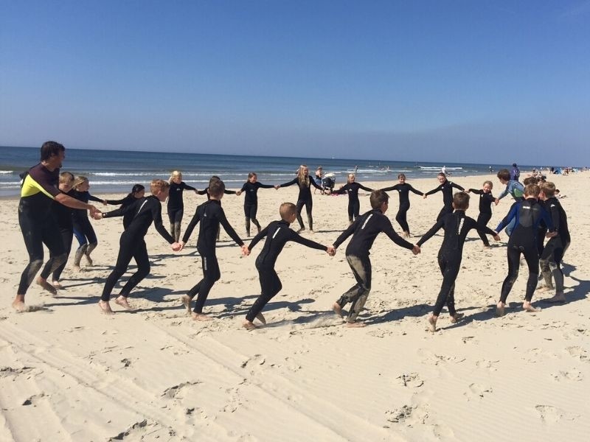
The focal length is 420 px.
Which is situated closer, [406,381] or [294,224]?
[406,381]

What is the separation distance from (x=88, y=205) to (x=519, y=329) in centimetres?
600

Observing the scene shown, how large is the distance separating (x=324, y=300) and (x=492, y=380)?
2.93 m

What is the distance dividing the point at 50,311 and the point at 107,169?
49.7 meters

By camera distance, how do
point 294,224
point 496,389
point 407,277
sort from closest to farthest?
1. point 496,389
2. point 407,277
3. point 294,224

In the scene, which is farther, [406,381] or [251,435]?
[406,381]

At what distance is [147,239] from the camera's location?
11.5m

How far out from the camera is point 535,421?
3648 millimetres

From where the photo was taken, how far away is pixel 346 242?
11430 millimetres

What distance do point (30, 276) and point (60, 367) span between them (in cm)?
214

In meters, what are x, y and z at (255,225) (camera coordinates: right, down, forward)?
(-1.28, 0.16, 13.69)

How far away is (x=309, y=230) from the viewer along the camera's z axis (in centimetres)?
1323

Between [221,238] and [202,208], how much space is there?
608 cm

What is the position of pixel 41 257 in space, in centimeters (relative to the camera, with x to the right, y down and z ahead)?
(-355, 51, 589)

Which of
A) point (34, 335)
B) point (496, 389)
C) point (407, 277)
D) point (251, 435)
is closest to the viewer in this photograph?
point (251, 435)

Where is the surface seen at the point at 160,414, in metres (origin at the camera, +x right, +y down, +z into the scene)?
(-1.15, 1.66, 3.61)

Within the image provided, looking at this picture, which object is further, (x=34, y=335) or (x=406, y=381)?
(x=34, y=335)

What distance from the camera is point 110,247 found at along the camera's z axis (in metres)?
10.3

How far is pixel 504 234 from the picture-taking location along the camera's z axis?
12312 millimetres

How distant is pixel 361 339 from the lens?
5.30m

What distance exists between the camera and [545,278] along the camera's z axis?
7.07 meters

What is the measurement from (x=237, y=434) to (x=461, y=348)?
9.58 ft

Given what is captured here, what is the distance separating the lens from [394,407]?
382cm
